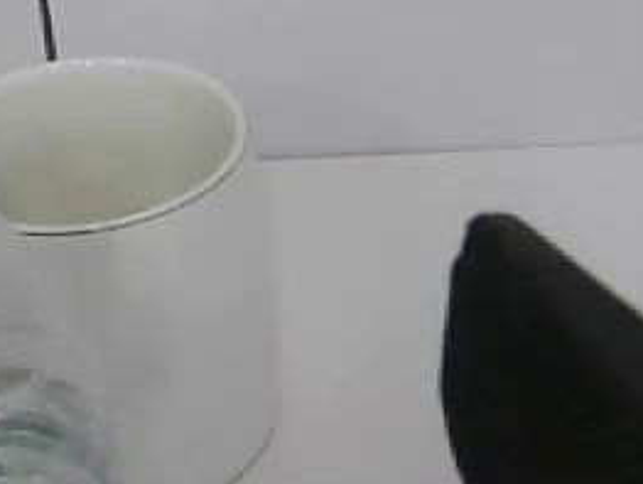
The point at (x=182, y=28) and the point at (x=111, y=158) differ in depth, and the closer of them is the point at (x=111, y=158).
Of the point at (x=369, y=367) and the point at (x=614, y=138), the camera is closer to the point at (x=369, y=367).
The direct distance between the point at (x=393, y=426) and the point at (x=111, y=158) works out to 0.10 m.
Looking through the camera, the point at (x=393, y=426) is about 0.32 m away.
